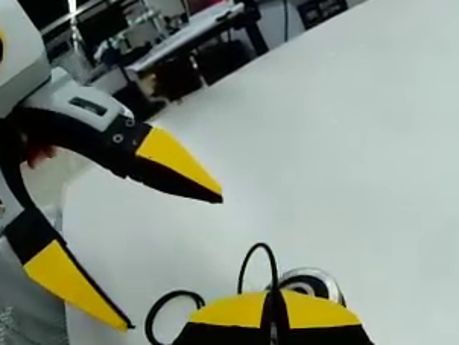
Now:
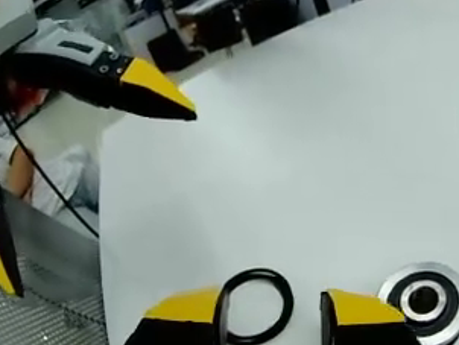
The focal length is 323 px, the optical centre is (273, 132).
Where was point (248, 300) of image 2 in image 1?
[174, 310]
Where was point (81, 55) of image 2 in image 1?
moved
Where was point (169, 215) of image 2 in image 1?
[118, 250]
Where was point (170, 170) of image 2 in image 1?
[120, 214]
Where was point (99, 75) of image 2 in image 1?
moved
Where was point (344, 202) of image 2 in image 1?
[253, 225]
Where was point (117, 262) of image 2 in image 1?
hidden
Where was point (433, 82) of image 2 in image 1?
[345, 108]
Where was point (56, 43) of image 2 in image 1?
moved
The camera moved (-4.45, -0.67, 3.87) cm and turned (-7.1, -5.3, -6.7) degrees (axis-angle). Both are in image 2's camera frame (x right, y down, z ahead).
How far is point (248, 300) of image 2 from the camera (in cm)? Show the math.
In image 1: (174, 310)
Lens distortion: too large to triangulate
Estimated depth ≈ 15.9 cm
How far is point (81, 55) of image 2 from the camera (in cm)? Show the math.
In image 1: it moved, so can't triangulate
Estimated depth ≈ 16.3 cm
